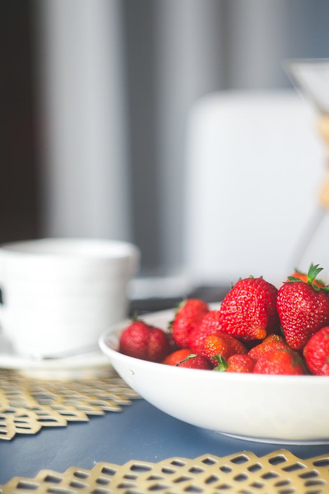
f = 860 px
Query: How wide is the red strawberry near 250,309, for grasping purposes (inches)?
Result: 1.4 in
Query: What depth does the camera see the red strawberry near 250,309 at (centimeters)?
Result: 52.8 cm
